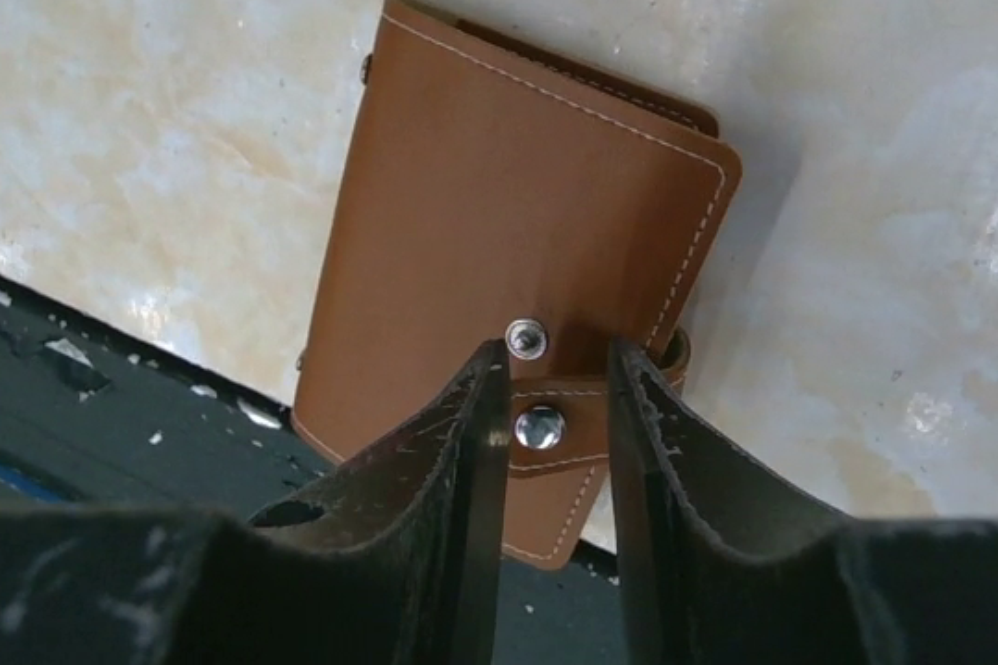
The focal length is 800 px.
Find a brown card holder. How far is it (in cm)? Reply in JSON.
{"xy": [537, 186], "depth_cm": 15.4}
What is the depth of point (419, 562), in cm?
6.6
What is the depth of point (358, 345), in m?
0.18
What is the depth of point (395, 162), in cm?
16.5
